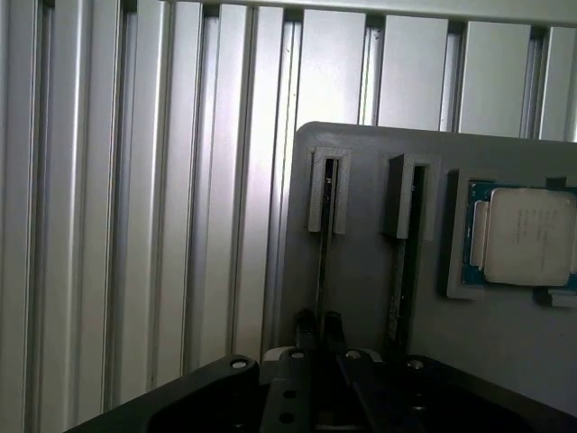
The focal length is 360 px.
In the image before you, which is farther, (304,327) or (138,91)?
(138,91)

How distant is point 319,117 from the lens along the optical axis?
0.172m

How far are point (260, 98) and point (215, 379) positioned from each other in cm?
13.0

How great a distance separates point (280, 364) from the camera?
103 mm

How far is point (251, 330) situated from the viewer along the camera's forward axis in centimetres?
17.8

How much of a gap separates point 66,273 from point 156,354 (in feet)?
0.200

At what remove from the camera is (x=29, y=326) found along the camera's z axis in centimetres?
17.8

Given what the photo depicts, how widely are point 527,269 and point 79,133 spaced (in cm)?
21.8

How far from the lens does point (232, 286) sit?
0.178 meters

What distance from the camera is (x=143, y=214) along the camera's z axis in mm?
176

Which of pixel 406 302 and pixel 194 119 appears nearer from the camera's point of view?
pixel 406 302

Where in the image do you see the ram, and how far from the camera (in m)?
[322, 262], 0.160 m

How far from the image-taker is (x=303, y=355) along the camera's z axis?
0.111m

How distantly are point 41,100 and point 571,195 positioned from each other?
250mm

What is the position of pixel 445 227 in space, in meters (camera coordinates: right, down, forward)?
(0.073, 0.003, 0.163)

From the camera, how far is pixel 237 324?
0.584 ft

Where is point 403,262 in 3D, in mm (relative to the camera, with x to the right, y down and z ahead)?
(50, 18, 153)

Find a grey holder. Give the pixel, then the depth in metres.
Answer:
(361,271), 0.167 metres

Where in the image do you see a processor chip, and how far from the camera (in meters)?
(527, 236), 0.151 meters

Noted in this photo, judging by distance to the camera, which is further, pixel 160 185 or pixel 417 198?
pixel 160 185
